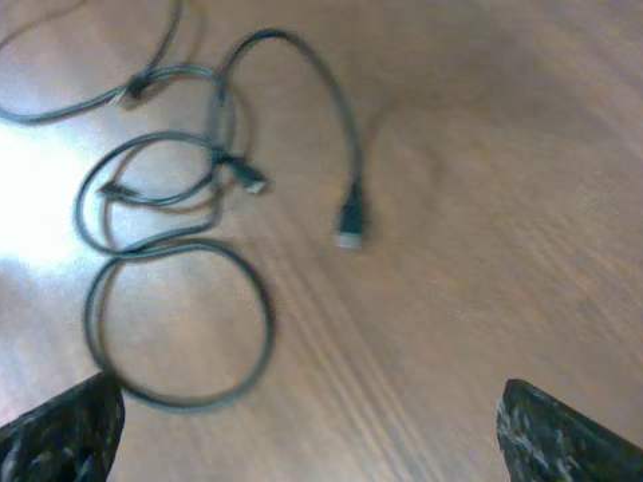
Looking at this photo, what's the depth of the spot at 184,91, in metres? 0.394 m.
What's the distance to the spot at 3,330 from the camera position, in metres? 0.364 m.
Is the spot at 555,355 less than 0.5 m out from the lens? Yes.
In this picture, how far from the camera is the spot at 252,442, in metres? 0.310 m.
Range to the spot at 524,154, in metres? 0.328 m.
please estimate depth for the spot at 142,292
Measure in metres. 0.352 m.
